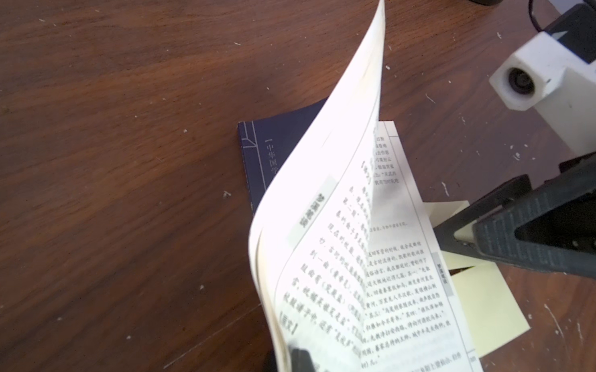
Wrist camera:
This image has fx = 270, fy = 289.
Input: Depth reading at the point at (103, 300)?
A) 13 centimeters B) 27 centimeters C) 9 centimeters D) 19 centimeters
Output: A
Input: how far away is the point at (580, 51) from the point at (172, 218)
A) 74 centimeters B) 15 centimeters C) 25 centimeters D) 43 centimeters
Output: C
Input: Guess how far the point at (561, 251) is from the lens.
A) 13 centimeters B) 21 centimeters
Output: A
